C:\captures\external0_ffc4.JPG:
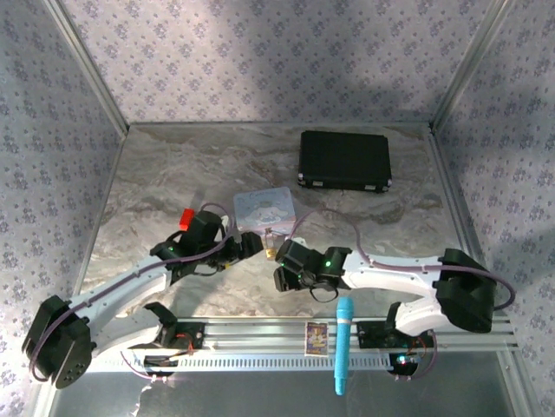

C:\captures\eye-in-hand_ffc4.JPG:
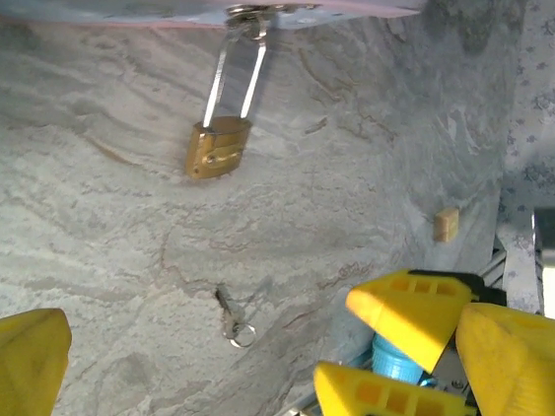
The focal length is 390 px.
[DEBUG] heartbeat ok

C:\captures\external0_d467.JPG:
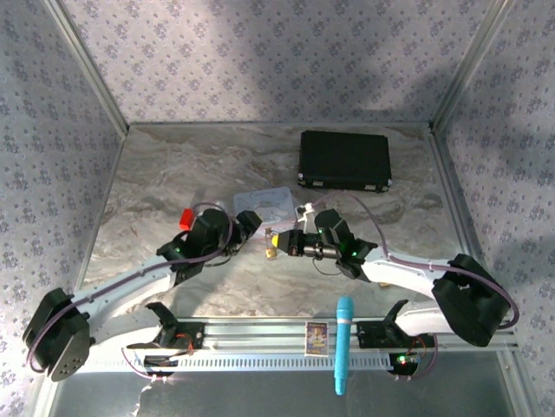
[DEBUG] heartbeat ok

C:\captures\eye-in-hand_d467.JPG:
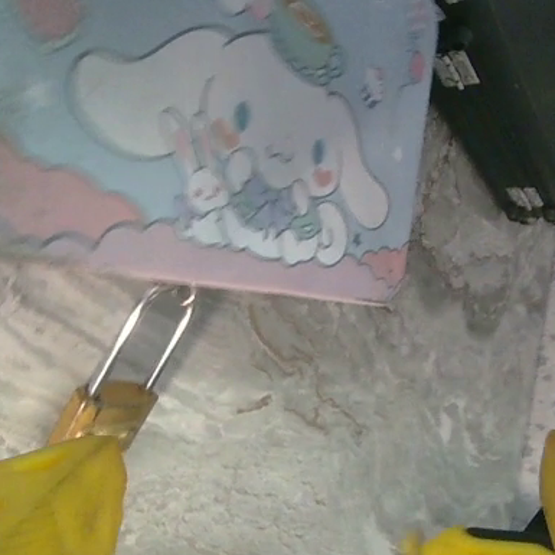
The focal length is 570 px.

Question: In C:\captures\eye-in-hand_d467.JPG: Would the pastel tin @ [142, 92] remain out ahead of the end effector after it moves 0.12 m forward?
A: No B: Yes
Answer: A: No

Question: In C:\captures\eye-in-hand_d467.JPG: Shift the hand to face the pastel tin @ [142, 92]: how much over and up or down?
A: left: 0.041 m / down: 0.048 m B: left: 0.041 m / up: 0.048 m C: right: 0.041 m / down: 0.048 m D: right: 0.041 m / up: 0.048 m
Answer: B: left: 0.041 m / up: 0.048 m

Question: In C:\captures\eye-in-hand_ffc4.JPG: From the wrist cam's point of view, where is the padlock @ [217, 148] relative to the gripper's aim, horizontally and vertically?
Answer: Left: 0.017 m / up: 0.008 m

